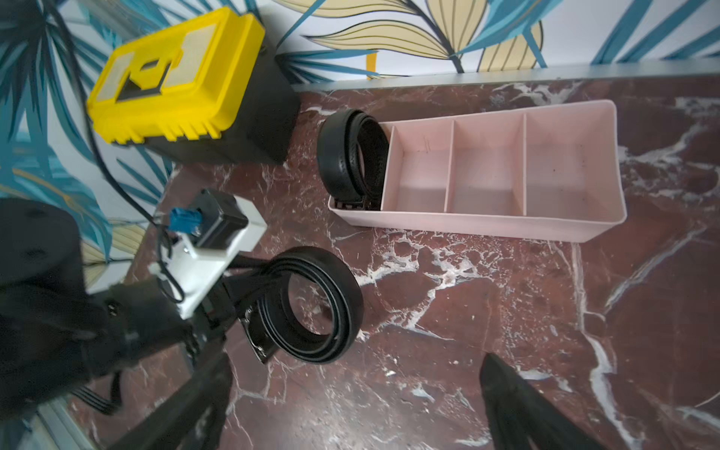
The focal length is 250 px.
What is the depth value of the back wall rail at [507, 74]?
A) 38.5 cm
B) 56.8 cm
A)

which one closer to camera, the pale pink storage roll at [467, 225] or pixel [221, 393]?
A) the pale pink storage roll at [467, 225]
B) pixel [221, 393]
B)

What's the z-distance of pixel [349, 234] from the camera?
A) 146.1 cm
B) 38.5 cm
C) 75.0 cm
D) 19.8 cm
B)

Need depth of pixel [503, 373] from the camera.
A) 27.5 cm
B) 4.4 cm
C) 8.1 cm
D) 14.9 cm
C)

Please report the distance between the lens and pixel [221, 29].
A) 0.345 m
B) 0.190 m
A)

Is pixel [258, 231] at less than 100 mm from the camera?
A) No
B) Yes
A)

